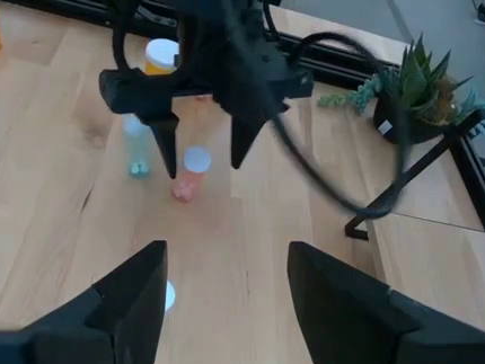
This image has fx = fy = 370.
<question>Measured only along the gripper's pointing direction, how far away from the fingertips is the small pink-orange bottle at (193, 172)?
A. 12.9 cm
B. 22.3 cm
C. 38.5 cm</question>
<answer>B</answer>
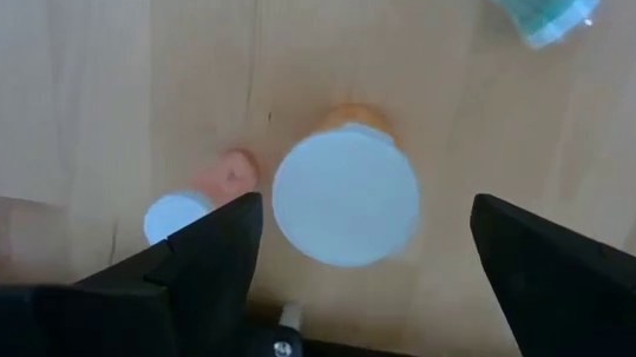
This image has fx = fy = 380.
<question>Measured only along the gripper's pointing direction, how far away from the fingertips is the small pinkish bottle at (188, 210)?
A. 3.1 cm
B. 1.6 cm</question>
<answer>B</answer>
